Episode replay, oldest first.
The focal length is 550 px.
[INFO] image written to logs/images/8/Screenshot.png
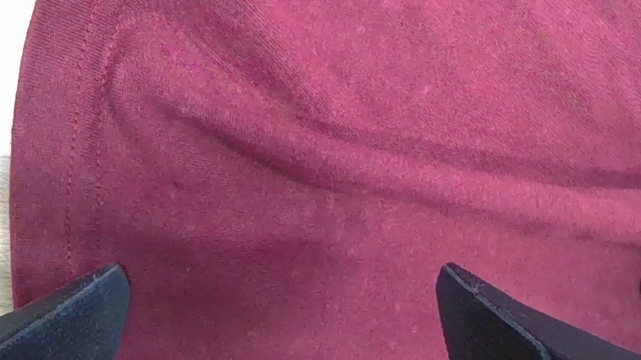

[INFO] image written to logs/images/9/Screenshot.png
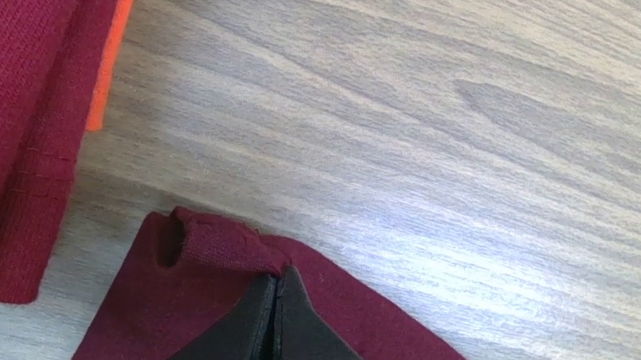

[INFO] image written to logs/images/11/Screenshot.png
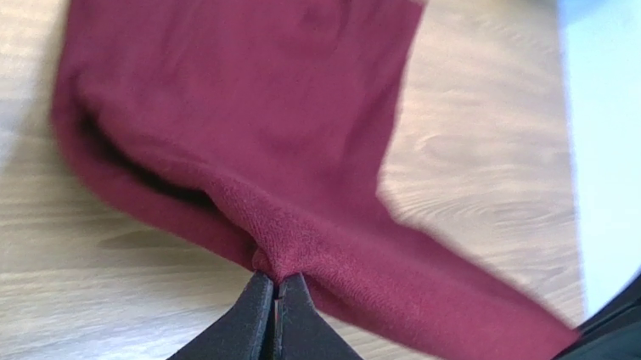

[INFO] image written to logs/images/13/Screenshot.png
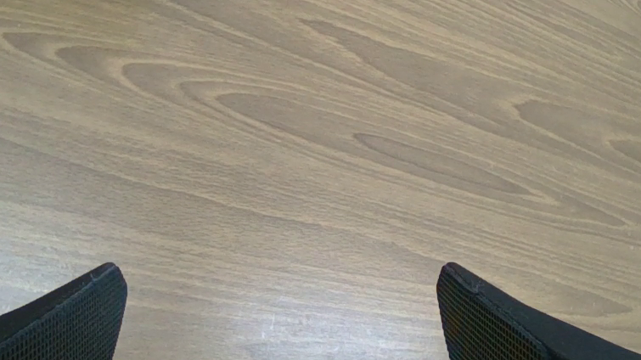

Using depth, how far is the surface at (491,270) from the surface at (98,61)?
29.4 centimetres
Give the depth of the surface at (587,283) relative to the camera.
43.3 centimetres
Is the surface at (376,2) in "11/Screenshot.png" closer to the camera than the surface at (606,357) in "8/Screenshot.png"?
no
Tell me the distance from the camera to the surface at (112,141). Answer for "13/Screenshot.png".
30.5 centimetres
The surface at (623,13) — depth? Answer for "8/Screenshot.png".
21.5 centimetres
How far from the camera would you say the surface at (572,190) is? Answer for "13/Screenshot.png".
45.5 centimetres
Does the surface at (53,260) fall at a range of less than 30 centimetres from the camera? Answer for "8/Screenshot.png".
yes
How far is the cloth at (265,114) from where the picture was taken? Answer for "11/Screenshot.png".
37.9 centimetres
